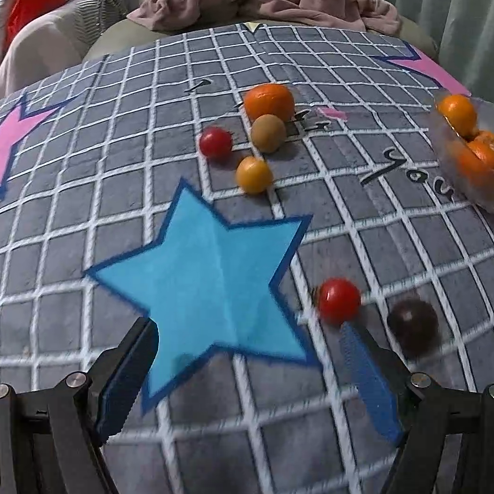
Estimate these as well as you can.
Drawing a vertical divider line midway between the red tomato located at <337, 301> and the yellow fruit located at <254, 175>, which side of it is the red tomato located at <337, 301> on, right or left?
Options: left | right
right
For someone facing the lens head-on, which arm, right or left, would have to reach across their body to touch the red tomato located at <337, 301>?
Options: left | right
right
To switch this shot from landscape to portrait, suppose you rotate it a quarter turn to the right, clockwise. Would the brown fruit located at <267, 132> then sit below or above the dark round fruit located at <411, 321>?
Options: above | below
above
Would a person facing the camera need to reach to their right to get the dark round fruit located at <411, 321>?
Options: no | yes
no
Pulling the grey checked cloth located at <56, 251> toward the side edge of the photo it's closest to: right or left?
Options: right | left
left
